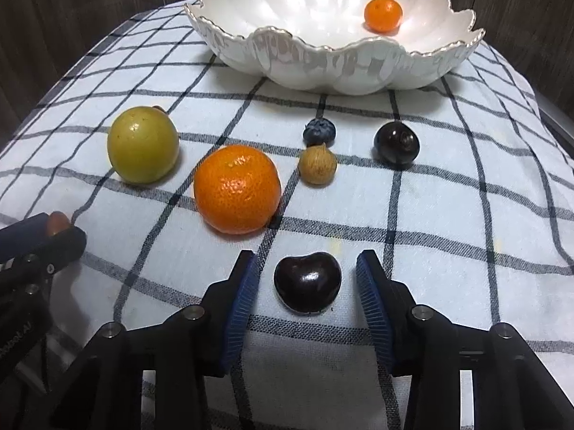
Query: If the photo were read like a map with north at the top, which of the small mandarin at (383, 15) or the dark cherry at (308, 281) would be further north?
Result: the small mandarin
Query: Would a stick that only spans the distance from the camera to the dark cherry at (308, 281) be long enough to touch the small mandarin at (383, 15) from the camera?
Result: no
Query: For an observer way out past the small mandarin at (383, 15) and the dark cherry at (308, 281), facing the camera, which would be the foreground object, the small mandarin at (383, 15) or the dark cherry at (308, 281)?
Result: the small mandarin
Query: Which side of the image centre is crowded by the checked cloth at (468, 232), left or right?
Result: right
